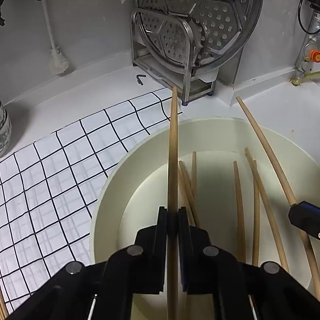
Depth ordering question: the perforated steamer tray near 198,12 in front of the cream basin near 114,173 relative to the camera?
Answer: no
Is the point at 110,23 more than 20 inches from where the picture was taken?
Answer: no
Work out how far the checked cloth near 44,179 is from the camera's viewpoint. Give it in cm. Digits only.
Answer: 27.9
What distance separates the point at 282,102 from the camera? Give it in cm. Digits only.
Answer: 39.6
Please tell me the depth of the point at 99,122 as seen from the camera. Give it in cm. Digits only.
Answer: 31.9
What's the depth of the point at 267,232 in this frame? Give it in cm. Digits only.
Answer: 20.5
